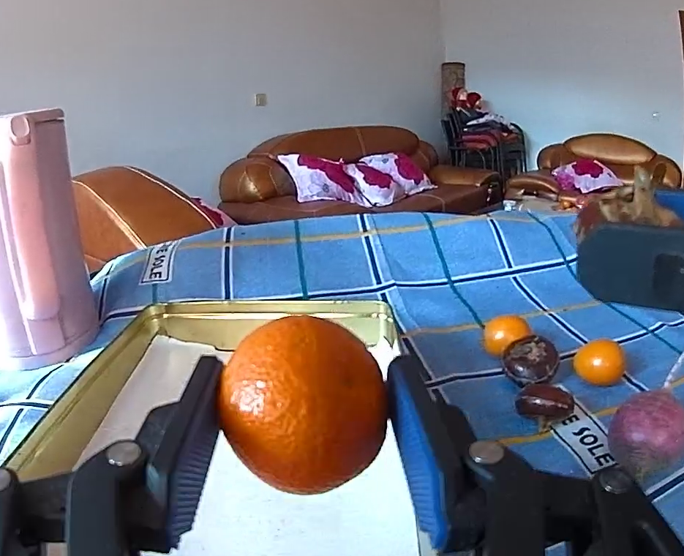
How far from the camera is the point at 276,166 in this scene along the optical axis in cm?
263.4

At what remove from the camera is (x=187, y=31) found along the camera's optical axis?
2.324 m

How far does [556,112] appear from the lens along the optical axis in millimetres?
3778

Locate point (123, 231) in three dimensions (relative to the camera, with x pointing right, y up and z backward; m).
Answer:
(-0.629, 0.130, -1.177)

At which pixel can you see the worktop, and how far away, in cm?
[502,267], 47.9 cm

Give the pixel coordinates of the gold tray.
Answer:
[85, 399]

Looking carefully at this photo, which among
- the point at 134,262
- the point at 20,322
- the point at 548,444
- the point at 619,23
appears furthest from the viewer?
the point at 619,23

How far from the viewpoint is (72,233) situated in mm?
360

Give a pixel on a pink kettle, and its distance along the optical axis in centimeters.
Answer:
(15, 238), 25.9 centimeters

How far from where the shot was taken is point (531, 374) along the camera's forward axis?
0.961 ft

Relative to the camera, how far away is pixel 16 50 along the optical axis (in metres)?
1.615

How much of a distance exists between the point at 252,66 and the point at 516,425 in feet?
9.793

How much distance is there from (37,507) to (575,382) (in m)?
0.337

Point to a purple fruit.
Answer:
[649,431]

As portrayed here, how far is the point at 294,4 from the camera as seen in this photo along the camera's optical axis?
2.842 m

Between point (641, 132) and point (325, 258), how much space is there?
4.192 m

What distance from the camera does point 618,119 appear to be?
11.173 ft

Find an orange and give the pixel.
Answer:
(302,402)

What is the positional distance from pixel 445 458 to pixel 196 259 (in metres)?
0.421

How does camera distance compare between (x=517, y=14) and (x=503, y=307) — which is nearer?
(x=503, y=307)

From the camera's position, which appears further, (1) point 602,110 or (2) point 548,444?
(1) point 602,110

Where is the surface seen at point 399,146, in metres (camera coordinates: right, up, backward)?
(0.470, 1.050, -3.479)
